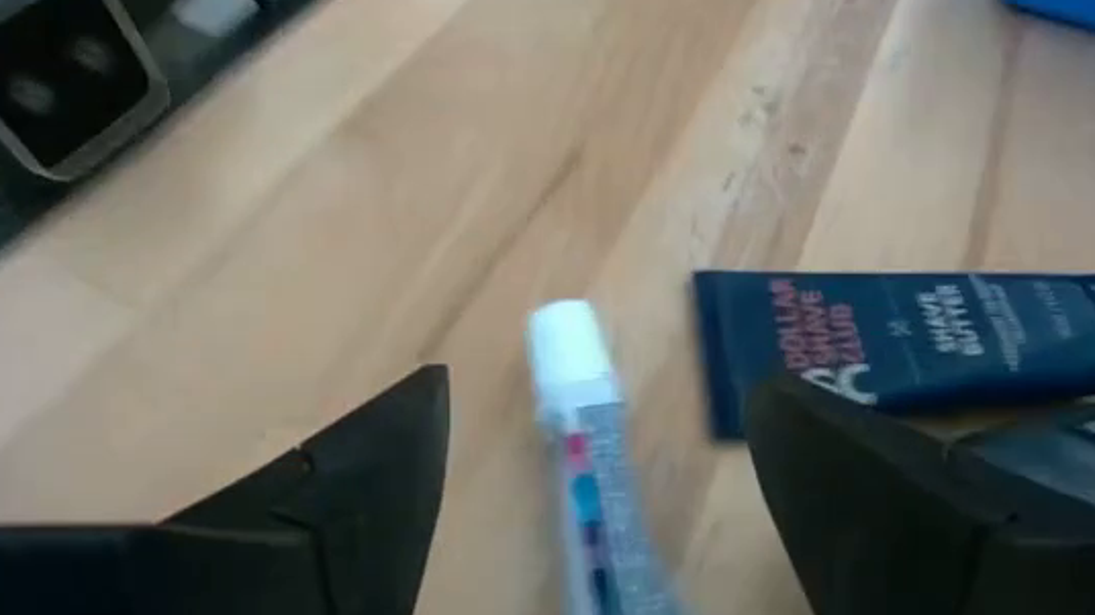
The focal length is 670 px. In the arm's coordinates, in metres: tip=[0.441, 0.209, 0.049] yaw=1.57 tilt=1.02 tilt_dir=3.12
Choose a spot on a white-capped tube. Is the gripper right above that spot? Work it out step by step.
White-capped tube: pixel (577, 423)
Where the gripper would land: (584, 447)
Offset right in the image ≈ -0.001 m
Offset up in the image ≈ 0.005 m
Image right, in the arm's axes = (cos(yaw), sin(yaw)) = (cos(1.57), sin(1.57)) = (0.001, 1.000)
Image up, in the arm's axes = (-sin(yaw), cos(yaw)) = (-1.000, 0.001)
Move = offset right × image right + offset up × image up = -0.001 × (0.001, 1.000) + 0.005 × (-1.000, 0.001) = (-0.005, -0.001) m
New position = tip + move = (0.441, 0.209) + (-0.005, -0.001) = (0.436, 0.208) m
Distance to move = √((-0.005)² + (-0.001)²) = 0.005 m
Lined up (within 0.02 m)? 0.005 < 0.02, so yes
